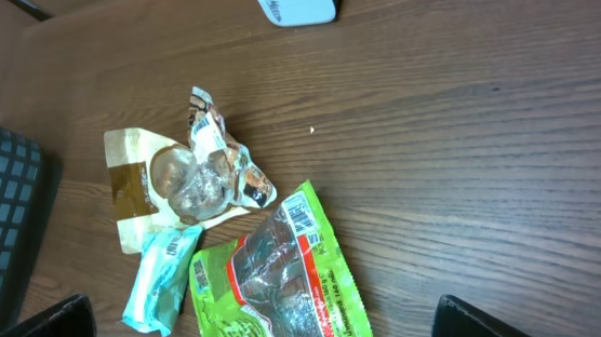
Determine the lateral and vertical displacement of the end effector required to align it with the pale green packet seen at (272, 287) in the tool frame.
right by 9 mm / down by 141 mm

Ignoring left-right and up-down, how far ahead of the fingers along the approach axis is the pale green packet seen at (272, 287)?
174 mm

